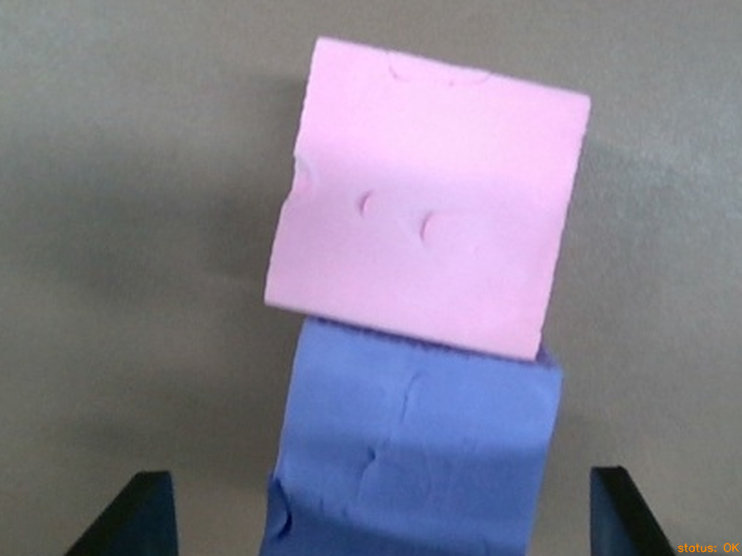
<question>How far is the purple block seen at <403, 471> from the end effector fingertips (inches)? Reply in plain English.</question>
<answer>The fingertips are 0.3 inches from the purple block seen at <403, 471>.</answer>
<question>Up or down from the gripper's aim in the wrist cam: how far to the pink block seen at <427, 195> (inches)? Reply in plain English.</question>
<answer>Go 2.6 inches up.</answer>
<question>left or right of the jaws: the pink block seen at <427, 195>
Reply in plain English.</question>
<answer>From what I can see, right.</answer>
